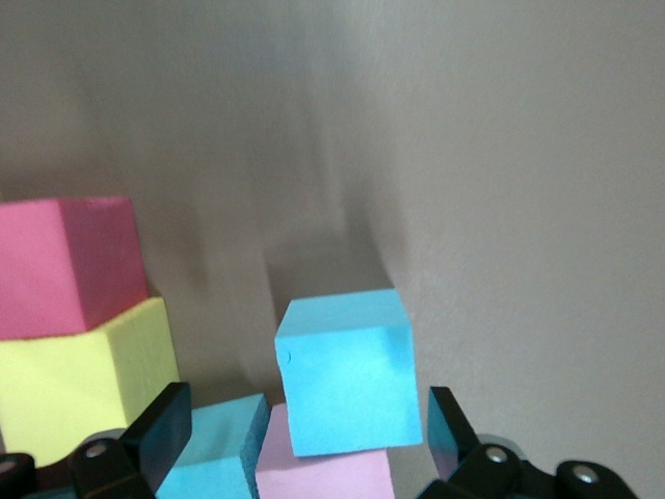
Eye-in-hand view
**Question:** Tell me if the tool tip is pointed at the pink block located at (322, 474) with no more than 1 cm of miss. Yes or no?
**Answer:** no

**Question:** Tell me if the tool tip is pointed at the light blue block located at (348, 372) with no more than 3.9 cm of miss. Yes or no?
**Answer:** yes

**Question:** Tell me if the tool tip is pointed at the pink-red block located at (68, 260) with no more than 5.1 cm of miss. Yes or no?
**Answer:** no

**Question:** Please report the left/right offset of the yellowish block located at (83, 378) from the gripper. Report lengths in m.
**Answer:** 0.103 m to the left

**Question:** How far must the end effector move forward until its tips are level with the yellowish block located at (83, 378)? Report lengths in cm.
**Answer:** 1.5 cm

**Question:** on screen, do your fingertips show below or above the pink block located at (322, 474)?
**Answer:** above

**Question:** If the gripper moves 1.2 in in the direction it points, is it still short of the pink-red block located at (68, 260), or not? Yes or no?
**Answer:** no

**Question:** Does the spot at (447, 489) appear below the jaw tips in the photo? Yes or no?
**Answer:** yes

